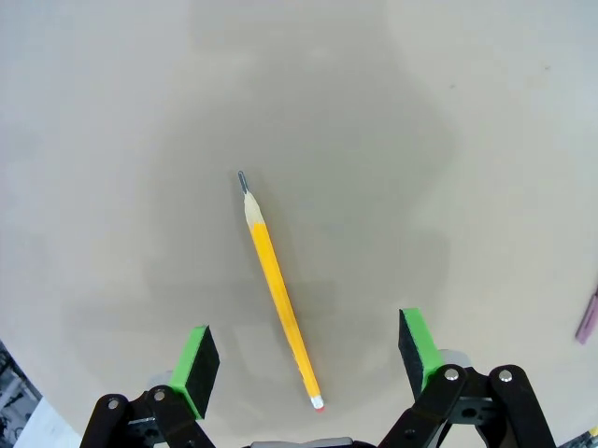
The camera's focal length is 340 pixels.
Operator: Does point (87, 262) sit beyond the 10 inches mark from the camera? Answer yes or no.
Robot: No.
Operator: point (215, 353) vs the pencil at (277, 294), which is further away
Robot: The pencil at (277, 294).
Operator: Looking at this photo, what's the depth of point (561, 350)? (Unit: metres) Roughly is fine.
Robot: 0.20 metres.
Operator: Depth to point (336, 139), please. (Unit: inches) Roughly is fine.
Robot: 5 inches.
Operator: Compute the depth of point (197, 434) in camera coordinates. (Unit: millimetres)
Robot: 76 millimetres.
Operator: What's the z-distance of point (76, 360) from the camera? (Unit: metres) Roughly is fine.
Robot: 0.20 metres.
